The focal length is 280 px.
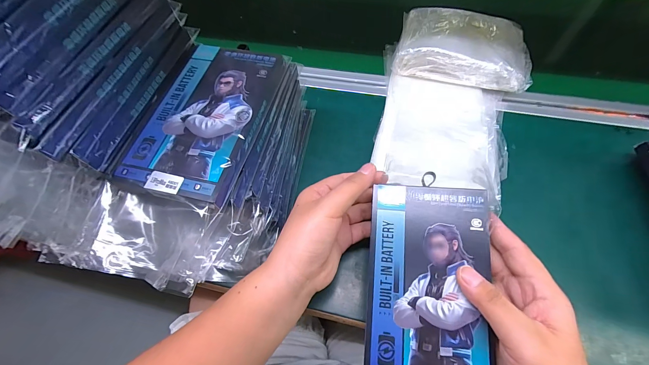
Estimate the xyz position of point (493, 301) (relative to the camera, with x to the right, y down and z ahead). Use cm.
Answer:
(11.8, 8.3, 19.4)

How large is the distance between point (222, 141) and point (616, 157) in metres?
0.453

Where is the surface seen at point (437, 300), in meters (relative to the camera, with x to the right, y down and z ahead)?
(0.089, 0.093, 0.218)

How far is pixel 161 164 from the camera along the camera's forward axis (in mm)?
224

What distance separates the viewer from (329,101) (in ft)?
1.306

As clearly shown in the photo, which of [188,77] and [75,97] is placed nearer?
[75,97]

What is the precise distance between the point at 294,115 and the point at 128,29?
168 mm

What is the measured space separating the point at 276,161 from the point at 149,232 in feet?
0.430

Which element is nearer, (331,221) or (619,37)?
(331,221)

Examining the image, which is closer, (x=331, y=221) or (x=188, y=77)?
(x=331, y=221)

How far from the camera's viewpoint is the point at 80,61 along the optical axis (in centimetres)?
19.1

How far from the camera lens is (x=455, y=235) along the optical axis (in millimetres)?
228

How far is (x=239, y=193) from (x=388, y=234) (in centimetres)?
13.1

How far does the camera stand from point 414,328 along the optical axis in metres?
0.216

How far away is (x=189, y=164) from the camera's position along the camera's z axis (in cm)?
21.9

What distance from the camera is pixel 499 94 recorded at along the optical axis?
380 mm

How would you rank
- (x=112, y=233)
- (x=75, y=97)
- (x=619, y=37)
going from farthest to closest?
(x=619, y=37) > (x=112, y=233) > (x=75, y=97)

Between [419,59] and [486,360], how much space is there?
1.123 feet

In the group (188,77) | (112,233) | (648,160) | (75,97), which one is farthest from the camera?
(648,160)

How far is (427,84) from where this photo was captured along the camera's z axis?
39.1 cm

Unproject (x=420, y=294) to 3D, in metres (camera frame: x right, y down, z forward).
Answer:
(0.077, 0.090, 0.221)

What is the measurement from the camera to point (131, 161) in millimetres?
224

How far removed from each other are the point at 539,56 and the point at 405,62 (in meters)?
0.475
